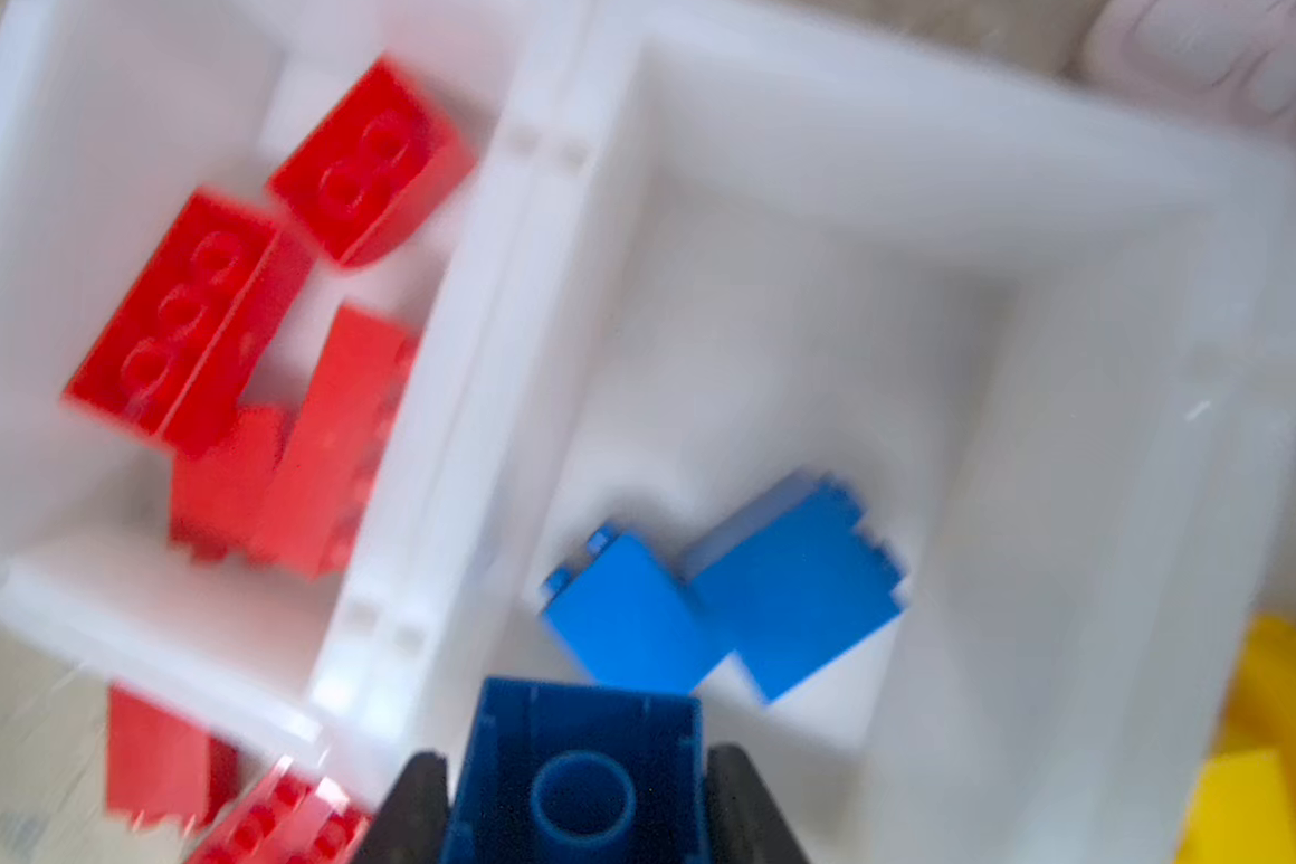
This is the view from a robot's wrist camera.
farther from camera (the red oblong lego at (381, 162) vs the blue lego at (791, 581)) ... red oblong lego
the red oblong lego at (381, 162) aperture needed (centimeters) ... 4.9
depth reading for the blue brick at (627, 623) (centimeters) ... 19.1
